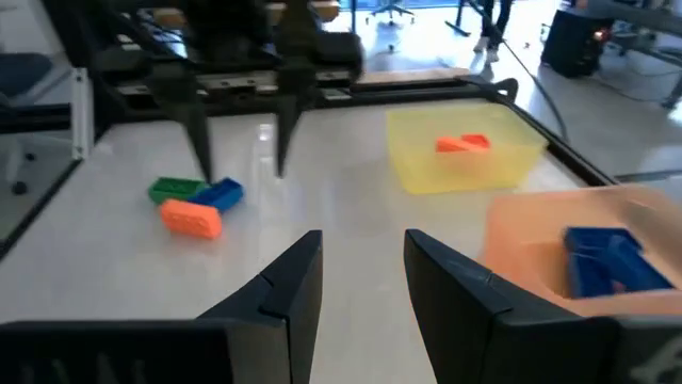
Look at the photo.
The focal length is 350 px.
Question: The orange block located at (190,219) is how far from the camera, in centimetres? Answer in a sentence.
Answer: The range from the camera to the orange block located at (190,219) is 38.3 cm.

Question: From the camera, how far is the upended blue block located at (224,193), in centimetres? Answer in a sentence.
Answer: The upended blue block located at (224,193) lies at roughly 42.6 cm from the camera.

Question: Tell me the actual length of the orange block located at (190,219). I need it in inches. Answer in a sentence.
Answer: Measured along its longest side, the orange block located at (190,219) is about 2.8 in.

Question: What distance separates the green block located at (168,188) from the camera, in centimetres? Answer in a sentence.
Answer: The camera sees the green block located at (168,188) at a depth of 43.6 cm.

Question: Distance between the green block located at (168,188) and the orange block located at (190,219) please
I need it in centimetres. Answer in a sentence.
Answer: The distance of the green block located at (168,188) from the orange block located at (190,219) is about 8.0 cm.

